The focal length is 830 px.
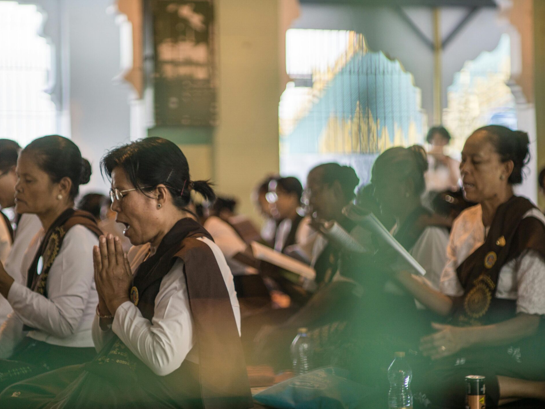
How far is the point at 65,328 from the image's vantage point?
8.26ft

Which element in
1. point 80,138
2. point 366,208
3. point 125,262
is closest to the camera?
point 366,208

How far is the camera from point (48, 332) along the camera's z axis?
8.44 ft

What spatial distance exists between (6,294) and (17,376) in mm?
260

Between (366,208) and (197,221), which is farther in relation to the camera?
(197,221)

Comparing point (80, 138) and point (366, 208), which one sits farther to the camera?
point (80, 138)

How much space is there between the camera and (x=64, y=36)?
8.33 meters

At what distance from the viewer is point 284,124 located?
31.0 feet

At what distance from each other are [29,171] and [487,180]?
156 centimetres

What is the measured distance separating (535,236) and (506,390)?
567 mm

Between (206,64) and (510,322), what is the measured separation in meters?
4.08

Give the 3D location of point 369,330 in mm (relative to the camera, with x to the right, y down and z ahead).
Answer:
(100, 130, 857)

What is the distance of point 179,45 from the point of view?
6325mm

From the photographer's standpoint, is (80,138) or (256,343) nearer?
(256,343)

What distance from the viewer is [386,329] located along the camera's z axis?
2.64m

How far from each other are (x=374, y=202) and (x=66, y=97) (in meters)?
7.32

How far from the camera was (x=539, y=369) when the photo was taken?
2919mm

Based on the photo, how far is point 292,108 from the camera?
946 cm

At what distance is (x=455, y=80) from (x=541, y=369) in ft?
27.3

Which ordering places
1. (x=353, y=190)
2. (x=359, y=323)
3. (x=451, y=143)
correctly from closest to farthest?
(x=359, y=323) → (x=353, y=190) → (x=451, y=143)

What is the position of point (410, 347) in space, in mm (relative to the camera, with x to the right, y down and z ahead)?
(500, 517, 3015)

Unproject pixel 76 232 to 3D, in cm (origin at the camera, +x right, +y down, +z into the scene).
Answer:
(-61, 9, 259)

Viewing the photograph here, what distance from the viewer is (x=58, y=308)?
2.49 meters
